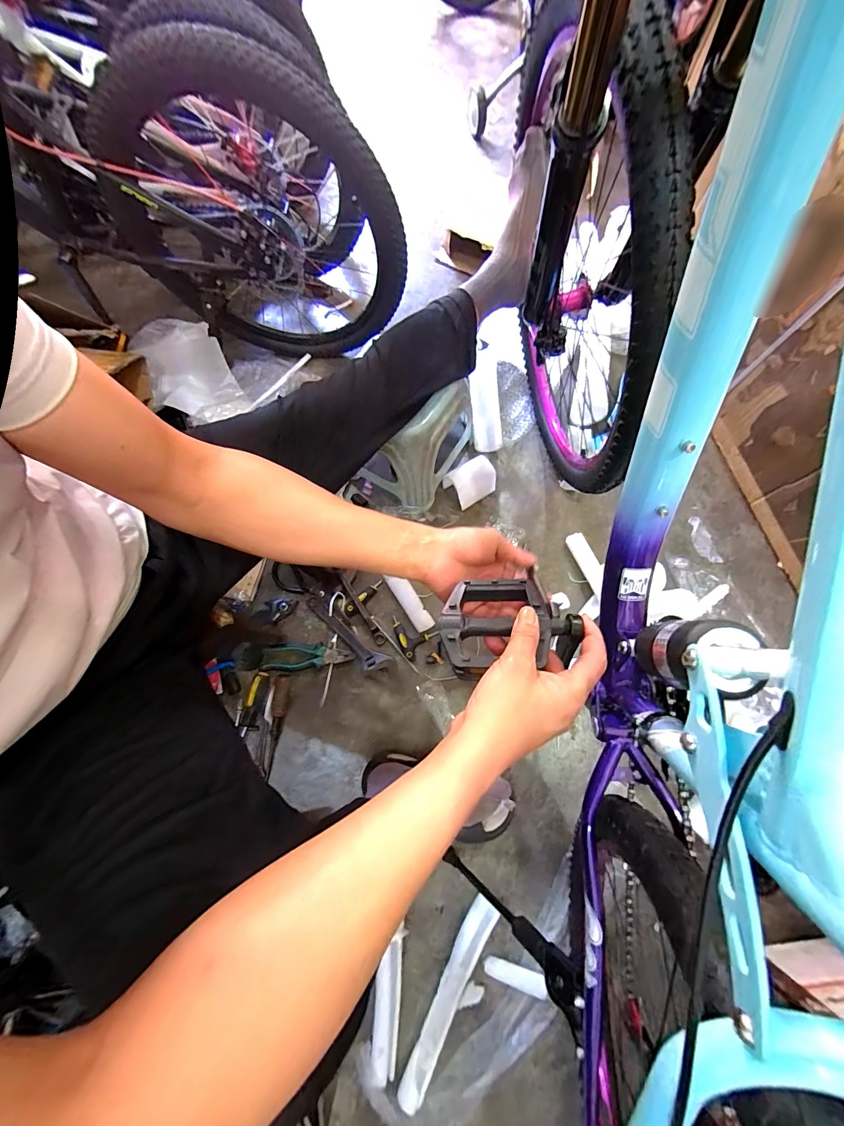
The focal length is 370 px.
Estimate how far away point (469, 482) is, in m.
0.83
